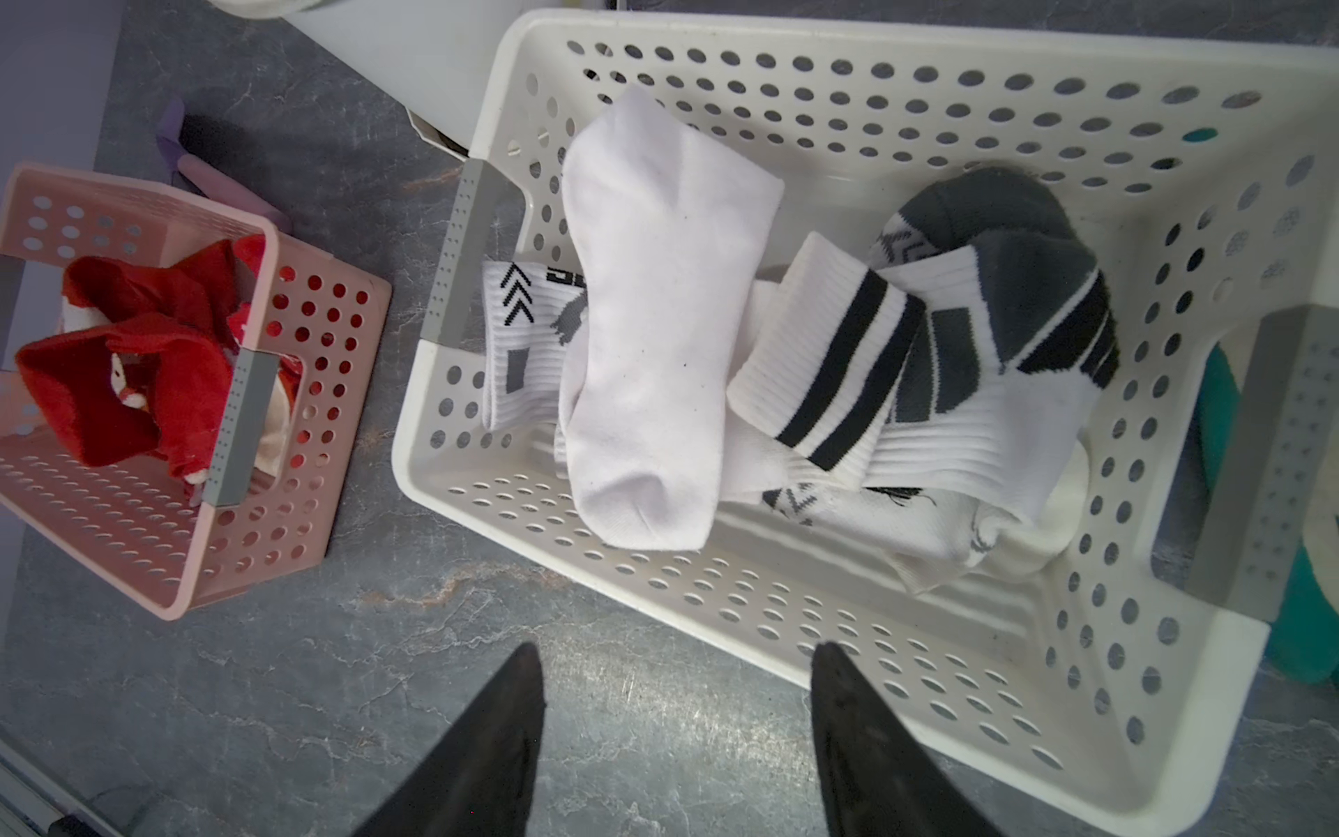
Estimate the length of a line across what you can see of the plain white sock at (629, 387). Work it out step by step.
Physical span: about 15.9 cm
Endpoints: (599, 533), (684, 125)
Span in the image = sqrt((684 - 599)^2 + (533 - 125)^2) = 417 px
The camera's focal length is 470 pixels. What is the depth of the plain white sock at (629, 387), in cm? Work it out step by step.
Distance from the camera = focal length * physical span / span in the image = 470 * 15.9 / 417 = 17.9 cm
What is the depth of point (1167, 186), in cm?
17.7
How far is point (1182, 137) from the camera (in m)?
0.157
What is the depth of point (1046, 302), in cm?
16.0
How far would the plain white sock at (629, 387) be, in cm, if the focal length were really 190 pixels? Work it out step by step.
Distance from the camera = focal length * physical span / span in the image = 190 * 15.9 / 417 = 7.2 cm
